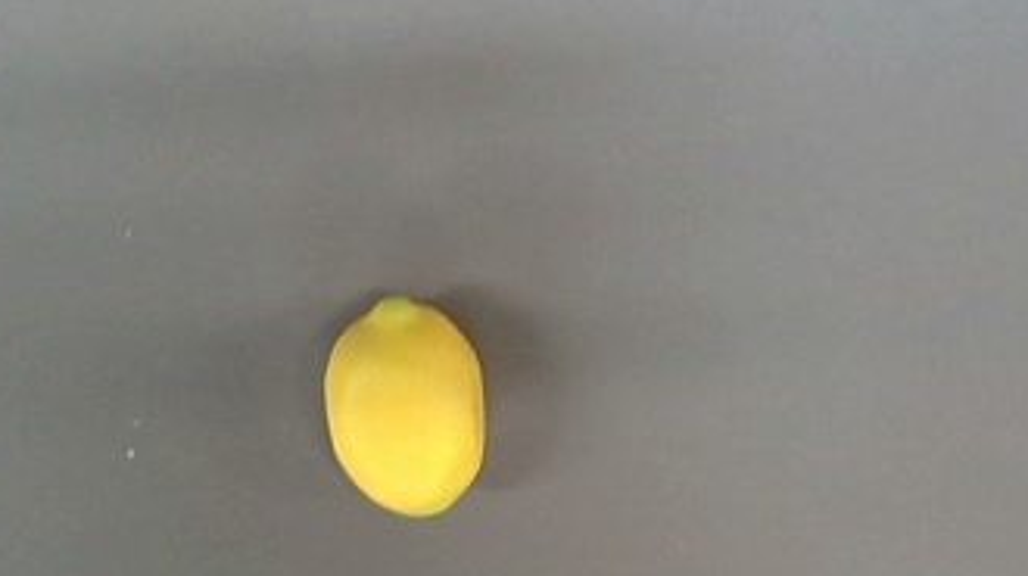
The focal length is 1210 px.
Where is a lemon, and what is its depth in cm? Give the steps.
Pixel: (403, 381)
Endpoints: (404, 297), (404, 512)
Apparent size = 512 - 297 = 215 px
Physical size ~ 8.5 cm
Distance from the camera = focal length * physical size / apparent size = 1210 * 8.5 / 215 = 47.8 cm
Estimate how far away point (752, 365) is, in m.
0.516
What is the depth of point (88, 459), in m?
0.524
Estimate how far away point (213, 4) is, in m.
0.466
